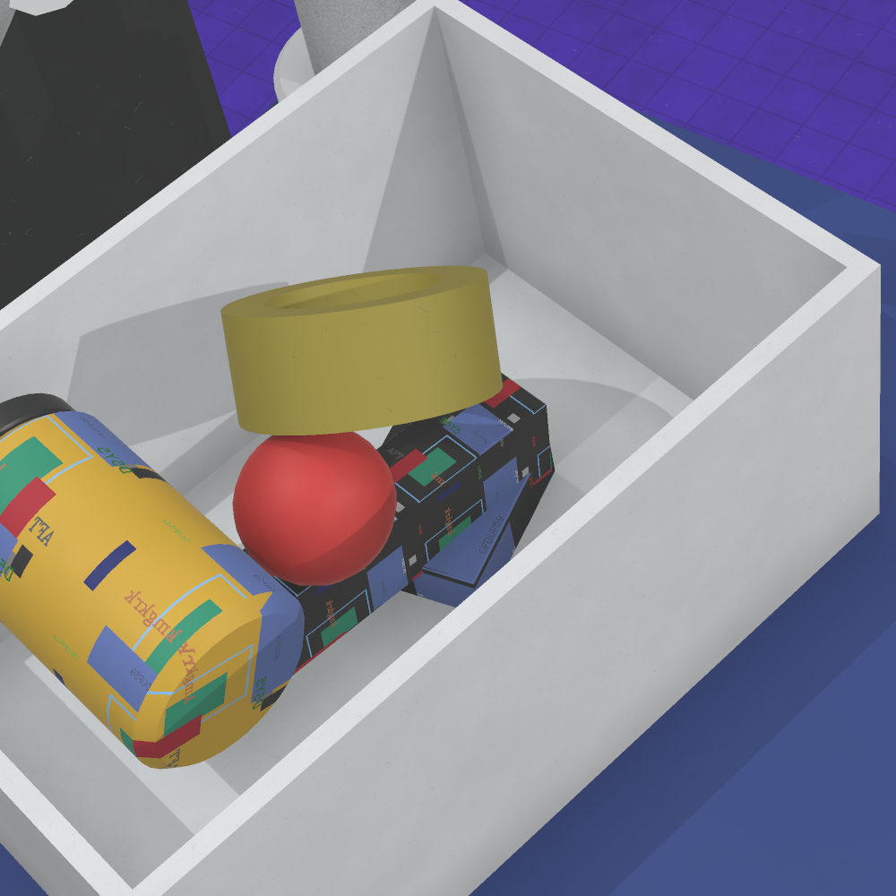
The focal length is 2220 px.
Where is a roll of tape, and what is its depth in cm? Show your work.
Position in the image: (362, 350)
Opposite edges: (230, 370), (495, 332)
Size in pixels = √((495 − 230)² + (370 − 332)²) = 268 px
Real size ≈ 10.9 cm
Distance from the camera = focal length × real size ÷ size in pixels = 2220 × 10.9 ÷ 268 = 90.3 cm
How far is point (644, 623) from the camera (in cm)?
89.3
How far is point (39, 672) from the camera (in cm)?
101.3
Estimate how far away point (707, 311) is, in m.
0.98
